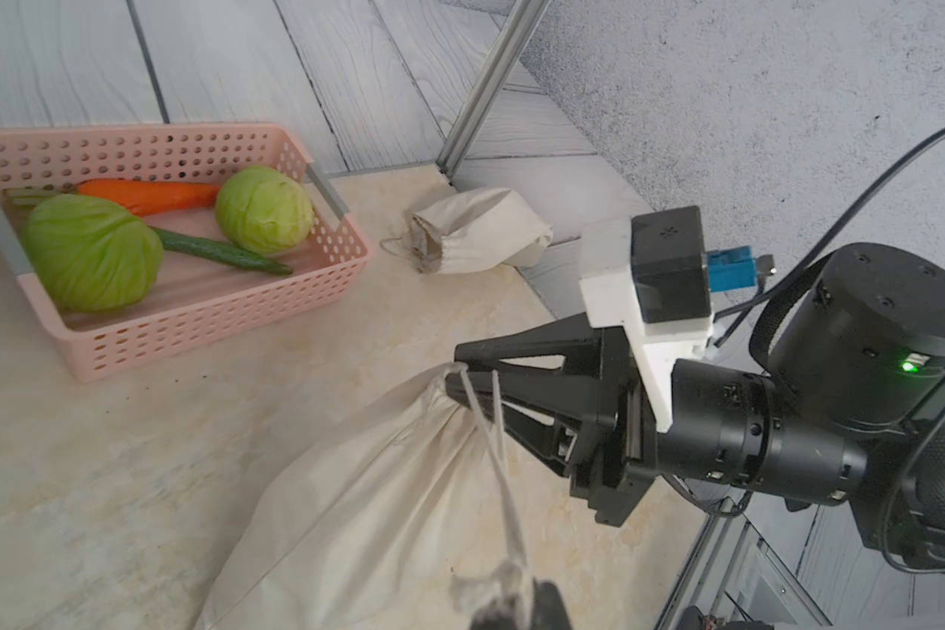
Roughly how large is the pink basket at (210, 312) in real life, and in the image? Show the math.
Physical size ≈ 29.5 cm
Edges: (8, 263), (312, 164)
Apparent size = √((312 - 8)² + (263 - 164)²) = 320 px
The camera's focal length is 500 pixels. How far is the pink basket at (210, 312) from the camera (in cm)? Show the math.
Distance = focal length × physical size / apparent size = 500 × 29.5 / 320 = 46.1 cm
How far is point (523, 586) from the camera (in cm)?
8.8
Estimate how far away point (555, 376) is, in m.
0.238
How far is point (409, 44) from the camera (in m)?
0.677
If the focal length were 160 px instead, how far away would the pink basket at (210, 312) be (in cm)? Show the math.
Distance = focal length × physical size / apparent size = 160 × 29.5 / 320 = 14.8 cm
